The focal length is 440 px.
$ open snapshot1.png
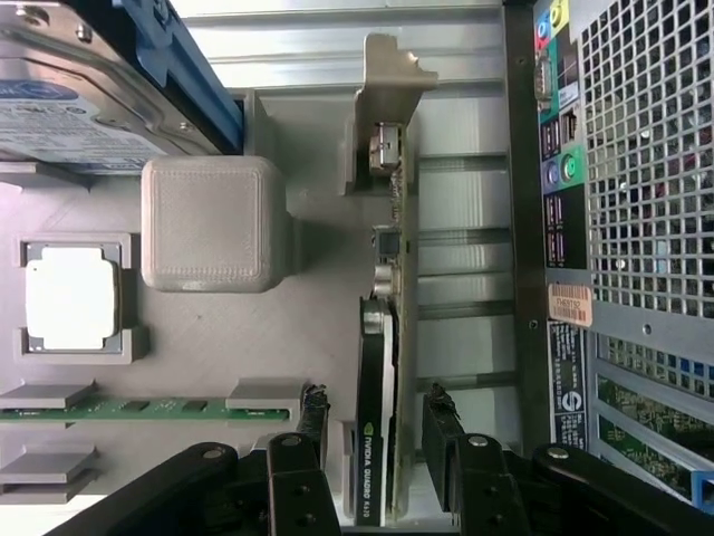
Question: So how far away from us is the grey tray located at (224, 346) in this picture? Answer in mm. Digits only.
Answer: 231

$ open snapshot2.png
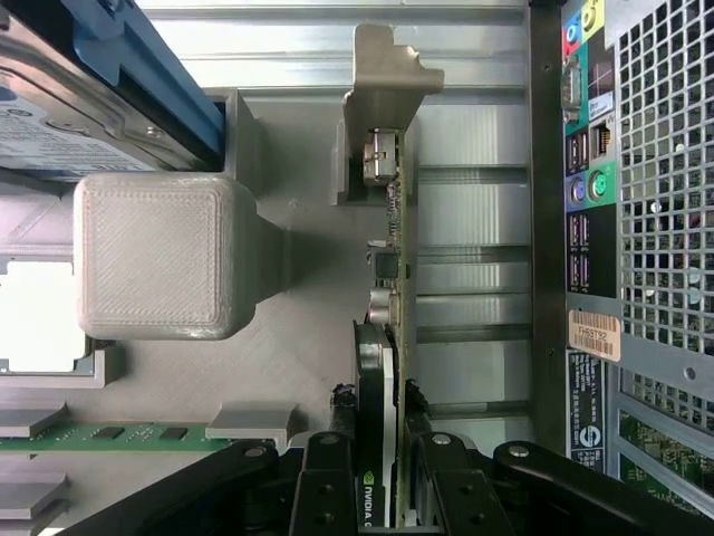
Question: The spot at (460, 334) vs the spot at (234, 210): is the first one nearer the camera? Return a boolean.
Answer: False

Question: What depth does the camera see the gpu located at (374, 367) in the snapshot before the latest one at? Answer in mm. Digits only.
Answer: 159

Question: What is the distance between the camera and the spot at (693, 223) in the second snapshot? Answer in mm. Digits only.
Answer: 130

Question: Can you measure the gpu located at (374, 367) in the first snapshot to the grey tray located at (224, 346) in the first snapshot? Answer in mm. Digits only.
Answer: 105

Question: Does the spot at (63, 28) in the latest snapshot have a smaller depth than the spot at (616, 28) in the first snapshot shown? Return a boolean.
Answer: True

